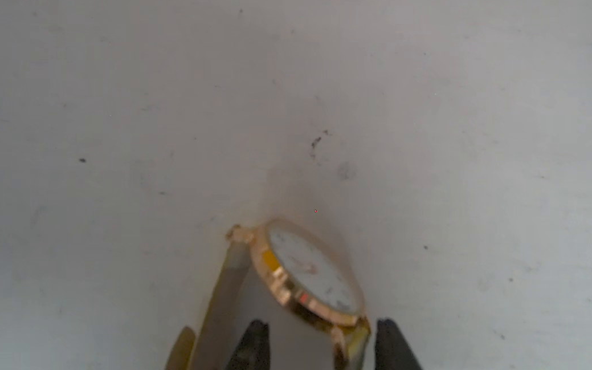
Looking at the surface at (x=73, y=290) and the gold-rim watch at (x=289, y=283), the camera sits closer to the gold-rim watch at (x=289, y=283).
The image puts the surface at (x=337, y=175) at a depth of 112 millimeters.
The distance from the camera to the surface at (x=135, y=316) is 114 millimeters.
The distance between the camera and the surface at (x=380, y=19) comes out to 108 millimeters.
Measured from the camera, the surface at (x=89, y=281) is 113 millimeters away.
